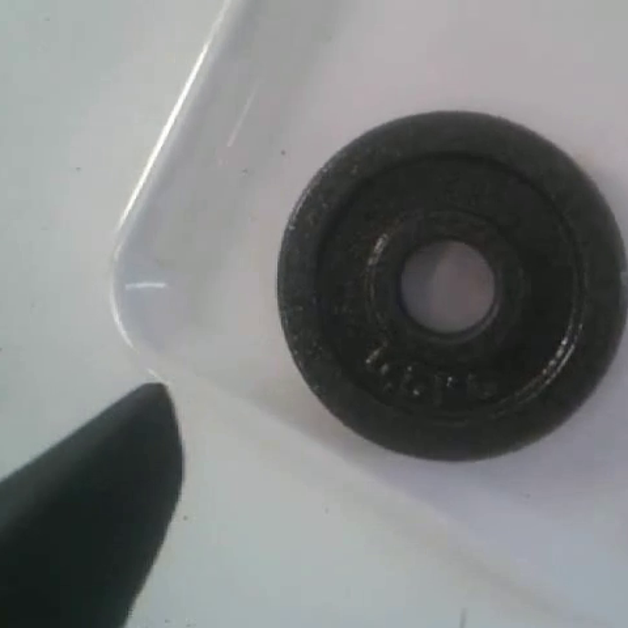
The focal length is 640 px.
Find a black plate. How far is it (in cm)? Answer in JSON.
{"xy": [454, 280], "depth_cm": 17.6}
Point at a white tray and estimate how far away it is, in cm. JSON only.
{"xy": [172, 172], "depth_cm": 18.5}
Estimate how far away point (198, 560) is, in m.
0.181
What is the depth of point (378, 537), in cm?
17.7
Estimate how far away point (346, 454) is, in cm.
17.9
